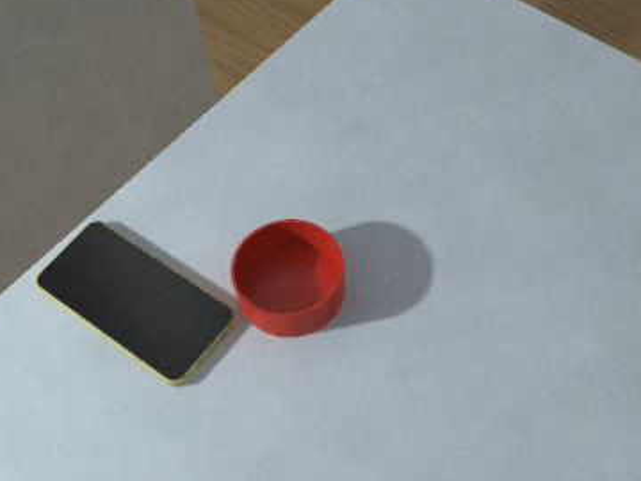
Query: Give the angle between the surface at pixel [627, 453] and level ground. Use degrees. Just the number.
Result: 0
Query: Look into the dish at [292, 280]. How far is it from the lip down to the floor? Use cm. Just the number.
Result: 3
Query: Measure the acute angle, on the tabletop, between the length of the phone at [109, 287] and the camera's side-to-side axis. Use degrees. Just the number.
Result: 37
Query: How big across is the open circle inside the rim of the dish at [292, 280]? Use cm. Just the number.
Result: 7
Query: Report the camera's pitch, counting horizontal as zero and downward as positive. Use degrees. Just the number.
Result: 56
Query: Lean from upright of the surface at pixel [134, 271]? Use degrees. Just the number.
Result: 90
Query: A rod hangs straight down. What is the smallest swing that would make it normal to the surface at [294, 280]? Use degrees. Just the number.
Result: 0
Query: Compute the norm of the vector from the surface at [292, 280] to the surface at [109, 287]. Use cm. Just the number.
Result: 13
